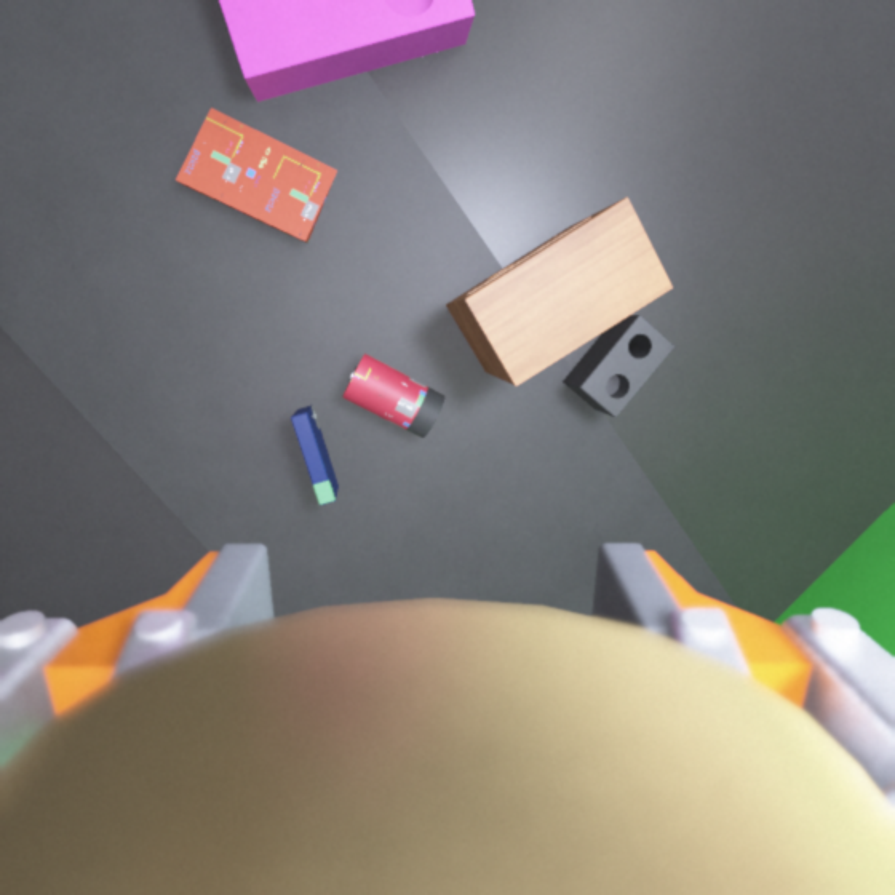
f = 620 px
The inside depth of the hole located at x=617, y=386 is 1.8 centimeters.
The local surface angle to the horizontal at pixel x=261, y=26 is 0°.
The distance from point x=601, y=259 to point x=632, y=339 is 11.5 centimeters.
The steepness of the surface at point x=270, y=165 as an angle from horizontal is 16°.
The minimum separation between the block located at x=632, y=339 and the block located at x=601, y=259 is 1.5 centimeters.
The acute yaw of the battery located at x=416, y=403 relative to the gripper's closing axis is 28°.
